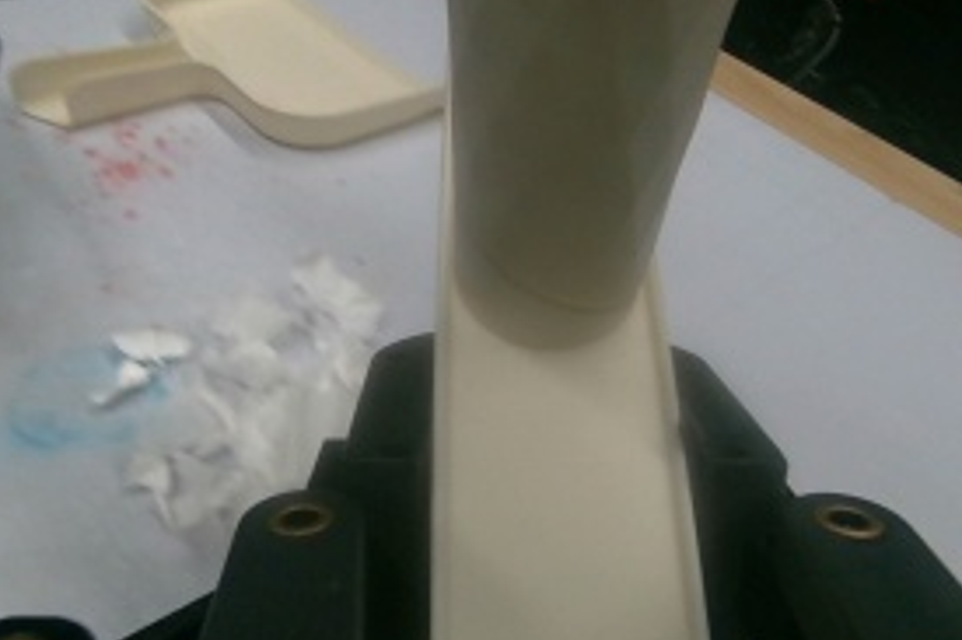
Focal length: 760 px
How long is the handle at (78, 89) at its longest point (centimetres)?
8.4
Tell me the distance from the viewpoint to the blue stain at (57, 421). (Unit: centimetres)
24.3
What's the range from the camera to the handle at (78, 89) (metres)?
0.338
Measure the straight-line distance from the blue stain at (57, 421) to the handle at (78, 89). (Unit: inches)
7.0
